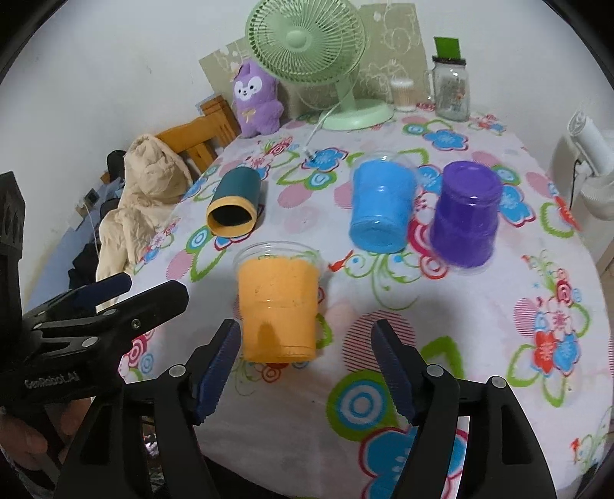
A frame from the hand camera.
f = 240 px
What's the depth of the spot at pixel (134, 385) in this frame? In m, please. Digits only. 0.064
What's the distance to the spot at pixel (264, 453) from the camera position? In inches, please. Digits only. 5.6
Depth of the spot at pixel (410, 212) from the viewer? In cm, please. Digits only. 19.9
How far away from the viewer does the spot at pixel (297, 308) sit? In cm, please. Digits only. 16.5
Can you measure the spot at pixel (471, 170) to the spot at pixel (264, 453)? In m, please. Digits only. 0.283
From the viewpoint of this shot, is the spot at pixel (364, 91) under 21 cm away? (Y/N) N
